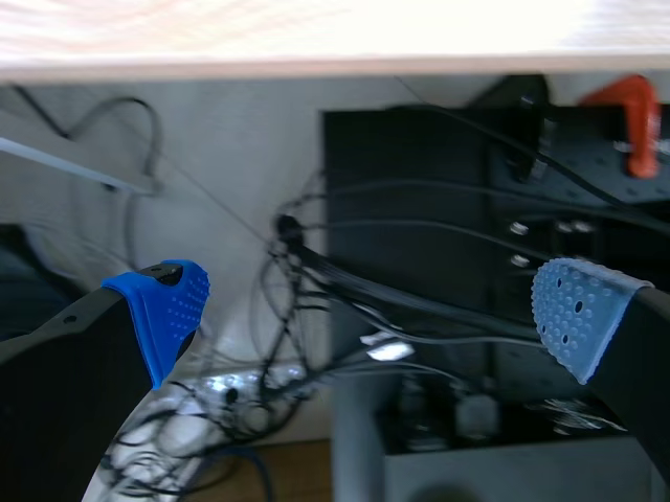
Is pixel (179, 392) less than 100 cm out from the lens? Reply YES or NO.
YES
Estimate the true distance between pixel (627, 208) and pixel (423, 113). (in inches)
8.3 in
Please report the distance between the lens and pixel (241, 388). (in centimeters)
87.7 cm
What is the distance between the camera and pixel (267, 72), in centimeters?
16.2 cm
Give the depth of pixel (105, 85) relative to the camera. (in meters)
0.845 m
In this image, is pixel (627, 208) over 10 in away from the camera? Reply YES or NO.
YES
